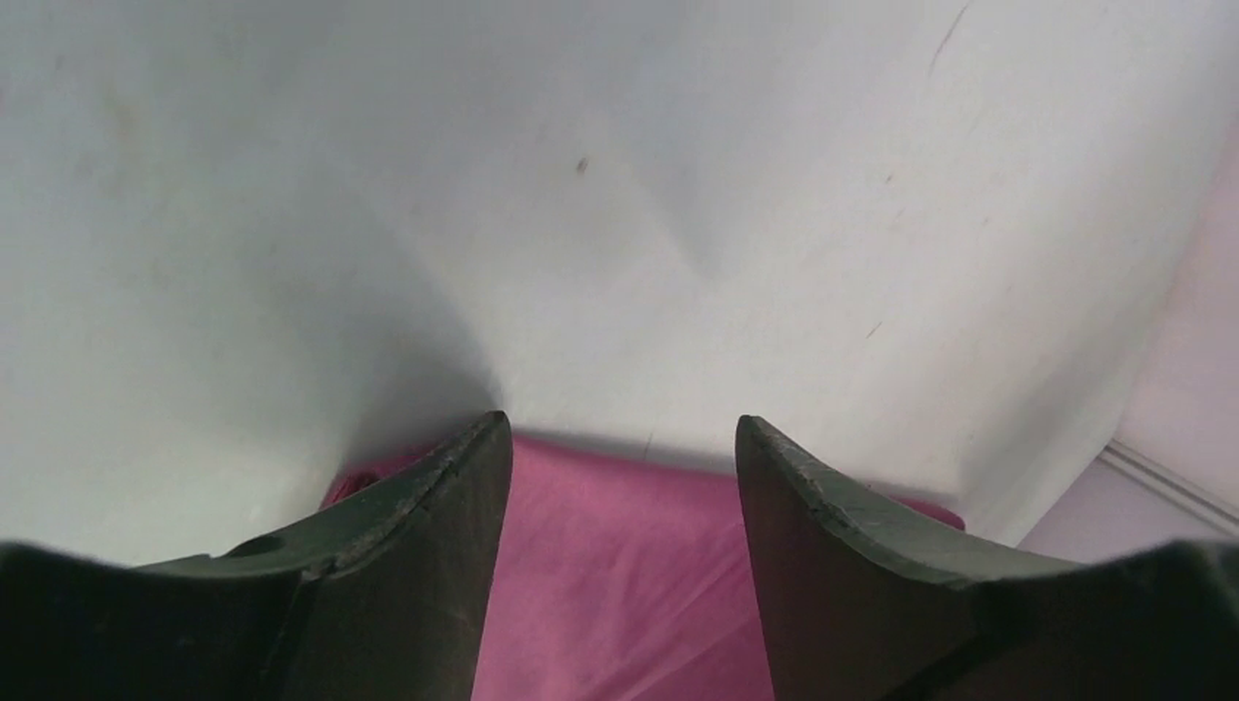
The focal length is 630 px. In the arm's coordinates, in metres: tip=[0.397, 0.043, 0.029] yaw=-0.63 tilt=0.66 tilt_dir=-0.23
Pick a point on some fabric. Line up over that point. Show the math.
Fabric: at (621, 614)
Going straight down, the gripper lands at: (574, 387)
Error right in the picture: about 0.015 m
Error up in the picture: about -0.124 m
Picture right, in the arm's axes = (cos(yaw), sin(yaw)) = (cos(-0.63), sin(-0.63)) = (0.808, -0.589)
Picture up, in the arm's axes = (-sin(yaw), cos(yaw)) = (0.589, 0.808)
Move = error right * picture right + error up * picture up = 0.015 * (0.808, -0.589) + (-0.124) * (0.589, 0.808) = (-0.061, -0.109) m
Goal = tip + move = (0.397, 0.043) + (-0.061, -0.109) = (0.336, -0.066) m
Length of the move = sqrt((-0.061)^2 + (-0.109)^2) = 0.125 m
Already lined up (within 0.02 m)? 0.125 >= 0.02, so no
